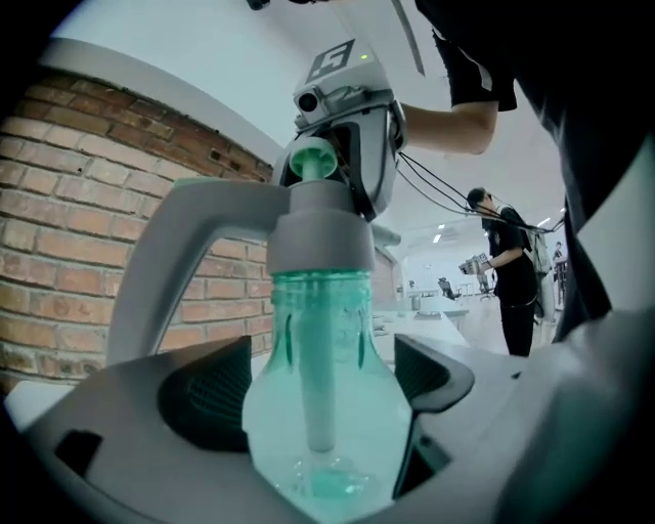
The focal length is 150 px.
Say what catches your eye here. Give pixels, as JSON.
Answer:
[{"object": "person", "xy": [512, 266]}, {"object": "translucent green spray bottle", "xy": [321, 409]}]

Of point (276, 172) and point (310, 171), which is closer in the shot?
point (310, 171)

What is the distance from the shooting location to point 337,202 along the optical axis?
0.259 feet

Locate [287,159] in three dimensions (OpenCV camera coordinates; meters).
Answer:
(-0.037, -0.100, 0.131)

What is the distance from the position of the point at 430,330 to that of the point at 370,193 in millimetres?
710

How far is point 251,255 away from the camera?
0.47 meters

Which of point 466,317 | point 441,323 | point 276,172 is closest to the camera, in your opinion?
point 276,172

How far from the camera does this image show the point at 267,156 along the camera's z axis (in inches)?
18.53

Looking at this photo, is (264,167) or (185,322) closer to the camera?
(185,322)

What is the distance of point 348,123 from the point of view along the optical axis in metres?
0.10

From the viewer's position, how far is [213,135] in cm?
35.3

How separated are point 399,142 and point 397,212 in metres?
3.42

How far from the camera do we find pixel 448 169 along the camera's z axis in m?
2.05

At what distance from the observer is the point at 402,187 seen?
269.0 centimetres

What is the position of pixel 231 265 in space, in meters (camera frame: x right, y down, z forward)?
(-0.273, 0.008, 0.409)

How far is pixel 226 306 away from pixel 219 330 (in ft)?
0.22

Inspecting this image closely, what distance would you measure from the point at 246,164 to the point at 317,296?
2.012 feet

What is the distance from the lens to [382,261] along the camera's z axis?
2.11 m
